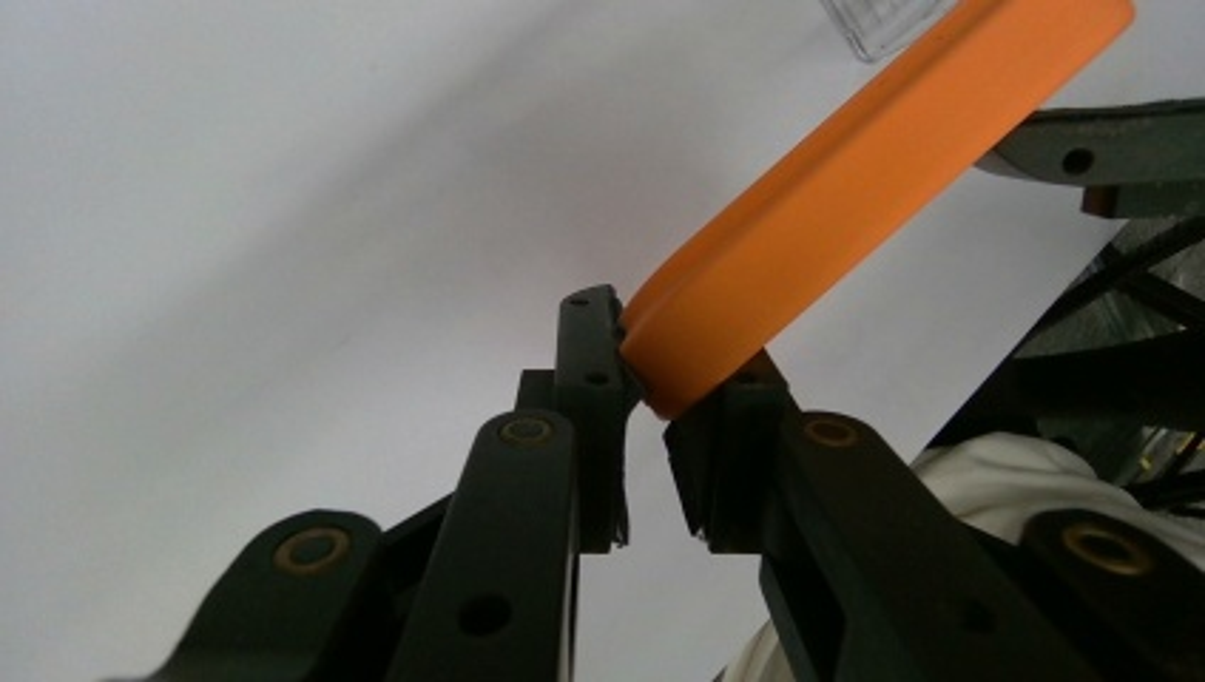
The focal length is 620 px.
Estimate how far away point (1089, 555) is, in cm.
5.8
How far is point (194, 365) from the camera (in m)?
0.19
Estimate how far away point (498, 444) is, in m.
0.07
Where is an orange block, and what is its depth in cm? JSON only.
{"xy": [1007, 49], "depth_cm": 7.7}
